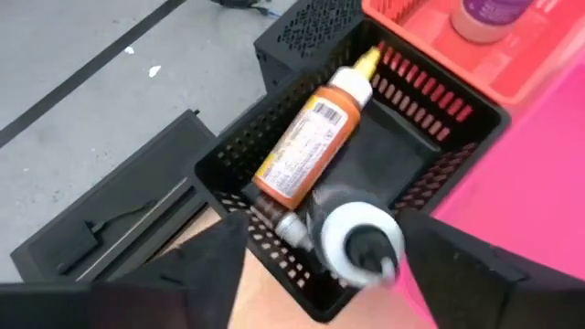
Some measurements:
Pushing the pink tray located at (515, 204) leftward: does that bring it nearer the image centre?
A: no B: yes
B: yes
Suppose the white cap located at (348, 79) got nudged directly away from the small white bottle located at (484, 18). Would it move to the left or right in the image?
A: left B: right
A: left
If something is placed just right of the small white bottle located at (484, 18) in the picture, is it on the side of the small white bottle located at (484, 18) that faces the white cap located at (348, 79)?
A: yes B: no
B: no
